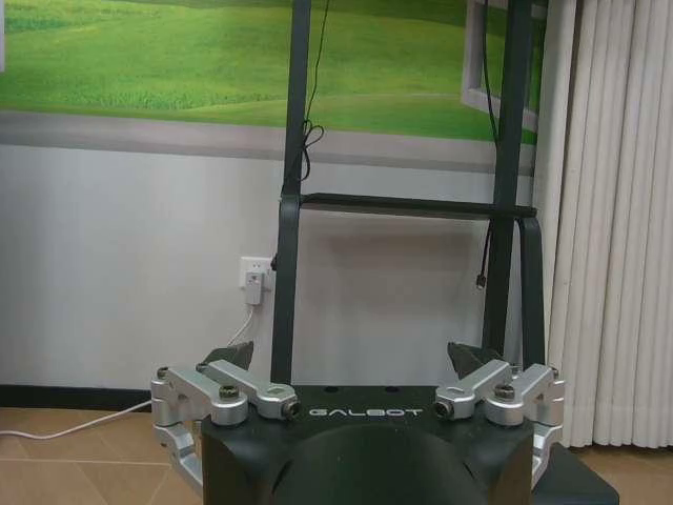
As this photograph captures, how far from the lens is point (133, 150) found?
1.053 meters

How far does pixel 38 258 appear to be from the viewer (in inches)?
41.87

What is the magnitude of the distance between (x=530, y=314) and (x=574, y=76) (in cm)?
58.7

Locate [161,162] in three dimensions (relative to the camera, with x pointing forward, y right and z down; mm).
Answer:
(1058, -437, -242)

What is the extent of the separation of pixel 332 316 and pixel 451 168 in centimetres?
50.7

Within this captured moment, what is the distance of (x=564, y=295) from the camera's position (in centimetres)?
98.0

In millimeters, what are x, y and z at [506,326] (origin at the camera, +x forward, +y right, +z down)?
(1106, 474, 191)

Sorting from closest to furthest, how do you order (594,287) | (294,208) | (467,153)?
(294,208) → (594,287) → (467,153)

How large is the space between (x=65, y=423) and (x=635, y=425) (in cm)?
141.0

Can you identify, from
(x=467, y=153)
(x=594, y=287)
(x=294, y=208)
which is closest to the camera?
(x=294, y=208)

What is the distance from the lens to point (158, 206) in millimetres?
1067

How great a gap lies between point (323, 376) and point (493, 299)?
48.8 cm

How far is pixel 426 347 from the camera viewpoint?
112.9 centimetres

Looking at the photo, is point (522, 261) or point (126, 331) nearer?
point (522, 261)

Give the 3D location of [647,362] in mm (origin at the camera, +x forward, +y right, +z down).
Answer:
(995, 775, 261)

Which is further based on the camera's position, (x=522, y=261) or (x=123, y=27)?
(x=123, y=27)

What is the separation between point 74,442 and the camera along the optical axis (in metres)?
0.934

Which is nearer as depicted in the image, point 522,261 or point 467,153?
point 522,261

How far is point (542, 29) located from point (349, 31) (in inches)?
19.87

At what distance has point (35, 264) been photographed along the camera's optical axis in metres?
1.064

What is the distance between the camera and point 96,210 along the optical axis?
3.481 feet

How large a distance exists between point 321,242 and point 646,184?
2.630ft

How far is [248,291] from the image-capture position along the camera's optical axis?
3.478 feet
